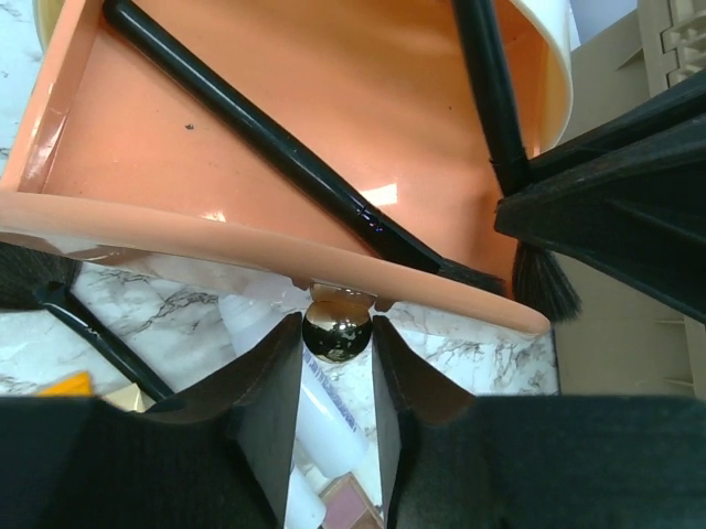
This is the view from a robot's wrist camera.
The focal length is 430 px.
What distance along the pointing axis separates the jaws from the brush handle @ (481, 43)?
roughly 0.042 m
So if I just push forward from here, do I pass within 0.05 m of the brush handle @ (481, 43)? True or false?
false
